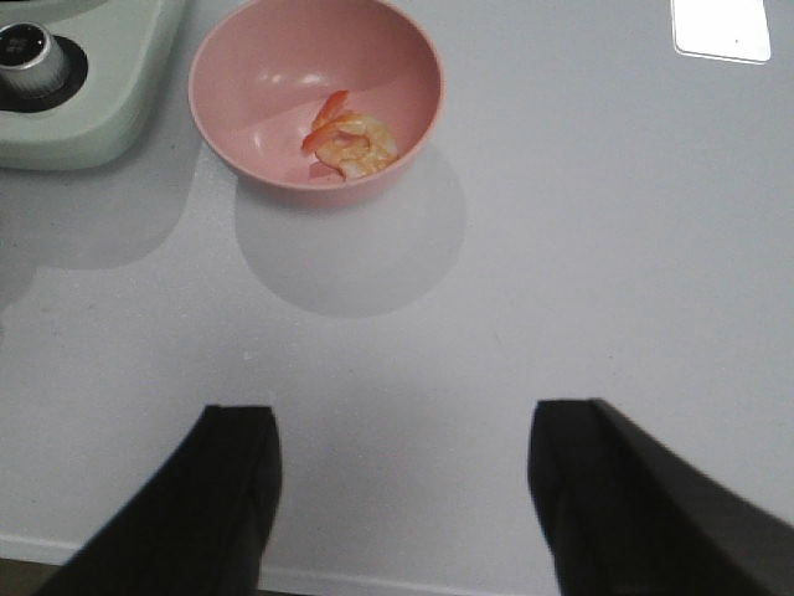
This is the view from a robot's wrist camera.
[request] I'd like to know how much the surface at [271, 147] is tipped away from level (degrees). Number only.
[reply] 22
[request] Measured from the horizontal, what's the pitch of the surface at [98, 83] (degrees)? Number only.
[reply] 4
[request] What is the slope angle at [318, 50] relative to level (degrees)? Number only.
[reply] 59
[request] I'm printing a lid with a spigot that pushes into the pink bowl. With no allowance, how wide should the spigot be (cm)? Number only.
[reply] 12.5
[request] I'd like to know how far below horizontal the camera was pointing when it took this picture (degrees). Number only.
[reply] 68
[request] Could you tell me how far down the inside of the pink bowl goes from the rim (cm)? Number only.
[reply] 4.9
